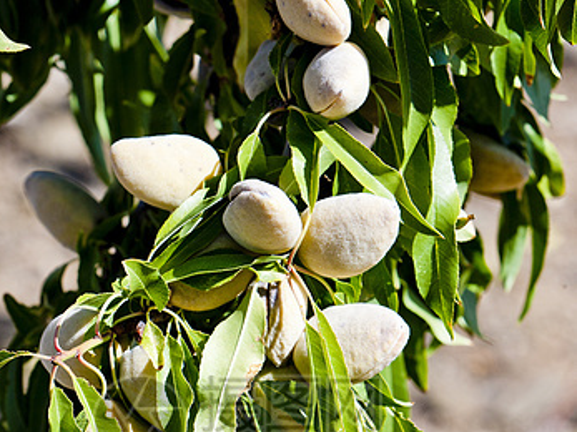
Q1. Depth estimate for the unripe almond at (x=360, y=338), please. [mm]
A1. 559

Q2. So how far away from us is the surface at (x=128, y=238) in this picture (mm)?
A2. 706

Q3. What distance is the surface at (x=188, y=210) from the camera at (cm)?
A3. 57.3

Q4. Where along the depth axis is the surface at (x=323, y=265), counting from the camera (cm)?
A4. 56.7

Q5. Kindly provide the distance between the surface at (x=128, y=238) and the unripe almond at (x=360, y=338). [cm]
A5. 18.1

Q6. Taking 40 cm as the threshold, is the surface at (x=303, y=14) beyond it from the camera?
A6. Yep

